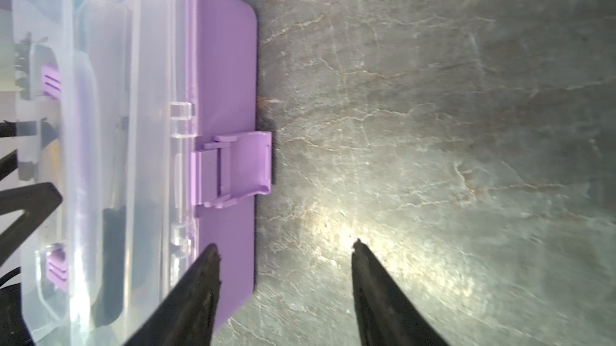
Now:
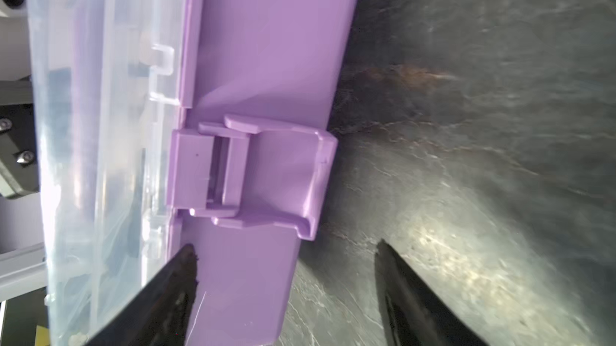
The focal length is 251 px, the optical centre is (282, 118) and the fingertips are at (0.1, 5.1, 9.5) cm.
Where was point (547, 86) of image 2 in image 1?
[313, 101]
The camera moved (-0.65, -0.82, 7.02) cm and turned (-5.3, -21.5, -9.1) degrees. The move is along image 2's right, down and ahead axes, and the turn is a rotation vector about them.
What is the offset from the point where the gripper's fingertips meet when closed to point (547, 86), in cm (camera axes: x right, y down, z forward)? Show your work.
In image 1: (313, 101)
Lens distortion: small
Corrected for the turn = (313, 101) rotated by (5.3, 21.5, 9.1) degrees = (424, 88)
Shift in x = 424 - 547 = -123 px
Pixels from centre = 424 - 282 = 142 px
Depth = (focal length × move right - pixels from centre × move ahead) / shift = (251 × (-0.65) - 142 × 7.02) / (-123) = (-163.15 - 996.84) / (-123) = -1159.99 / (-123) = 9.4 cm
Right of the camera = (x - centre x) × depth / focal length = (547 - 282) × 9.4 / 251 = 9.9 cm
Down from the camera = (y - centre y) × depth / focal length = (86 - 118) × 9.4 / 251 = -1.2 cm
From the fingertips = (right, down, depth) - fingertips = (9.9, -1.2, 9.4) - (0.1, 5.1, 9.5) = (9.8, -6.3, -0.1) cm
Between the fingers? no
